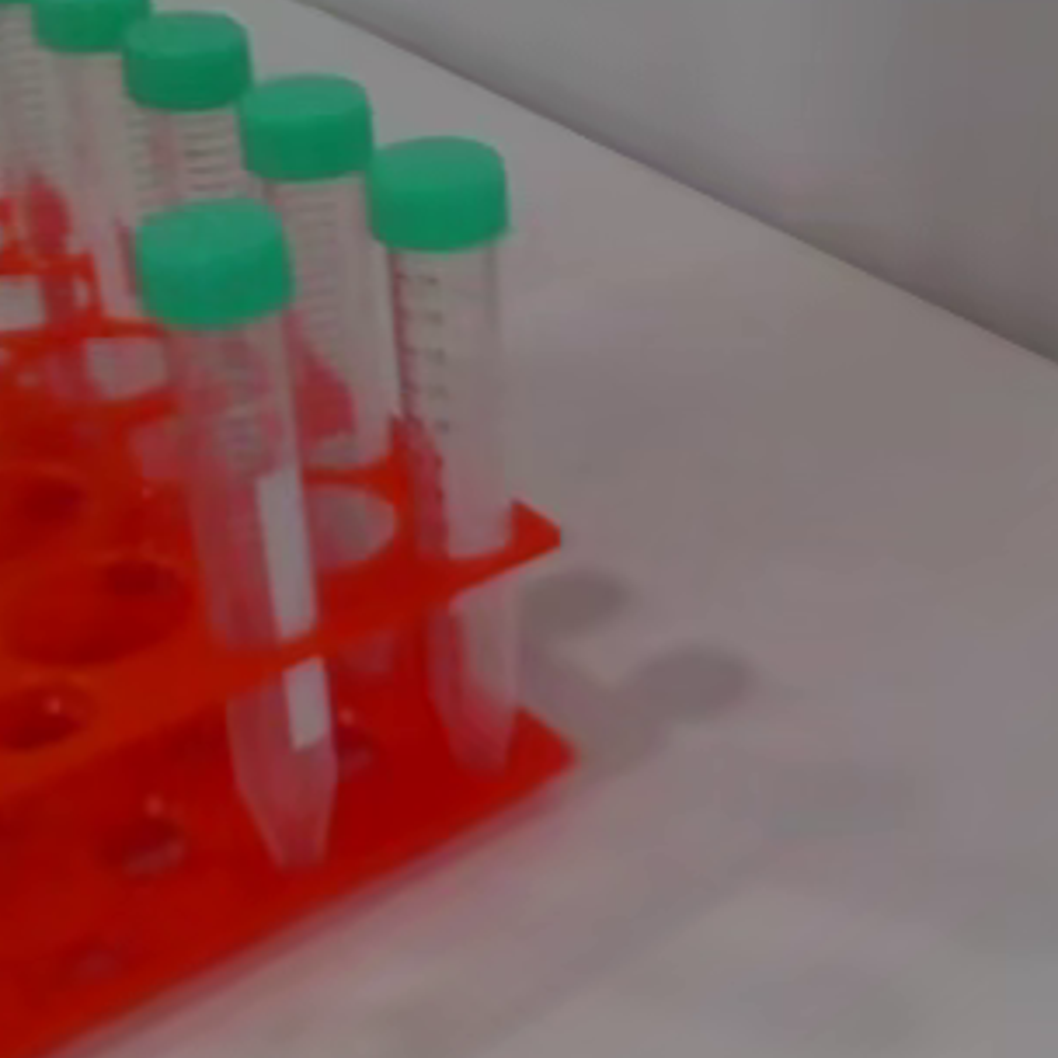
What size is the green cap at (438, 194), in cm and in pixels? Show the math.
Real size ≈ 2.0 cm
Edges: (367, 194), (506, 194)
Size in pixels = 506 - 367 = 139 px
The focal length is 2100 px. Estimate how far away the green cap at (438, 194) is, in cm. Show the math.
Depth = focal length * real size / size in pixels = 2100 * 2.0 / 139 = 30.2 cm
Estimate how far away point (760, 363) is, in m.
0.535
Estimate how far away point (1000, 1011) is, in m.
0.347
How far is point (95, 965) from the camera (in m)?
0.338
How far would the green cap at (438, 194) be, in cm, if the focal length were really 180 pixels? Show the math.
Depth = focal length * real size / size in pixels = 180 * 2.0 / 139 = 2.6 cm
